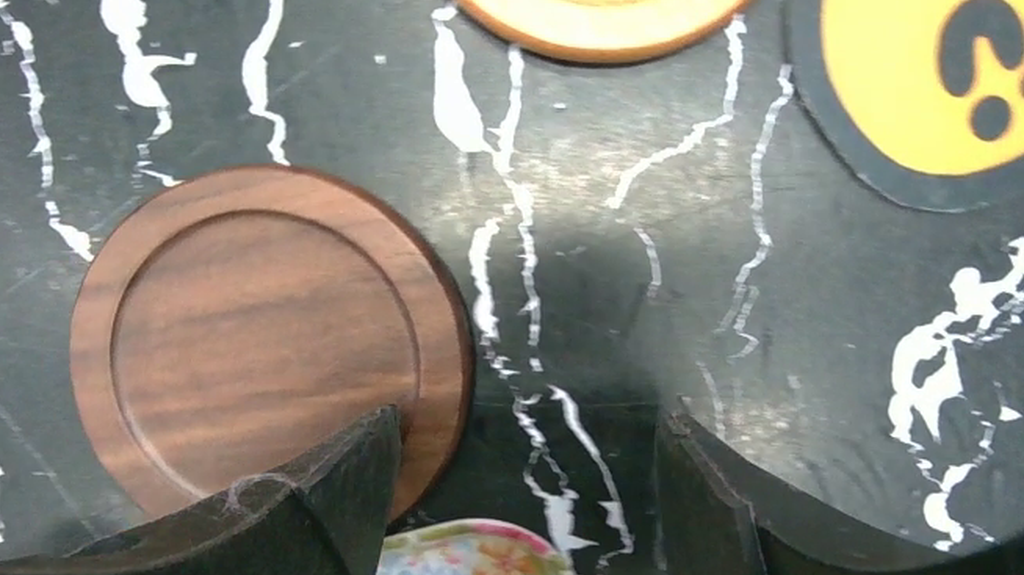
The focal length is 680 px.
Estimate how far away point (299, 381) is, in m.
0.153
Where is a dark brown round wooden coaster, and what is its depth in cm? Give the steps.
Pixel: (268, 315)
Edge pixels: (71, 341), (470, 341)
Apparent size = 470 - 71 = 399 px
Actual size ≈ 9.0 cm
Depth = focal length * actual size / apparent size = 680 * 9.0 / 399 = 15.3 cm
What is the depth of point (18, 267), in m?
0.154
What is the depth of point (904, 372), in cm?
15.9
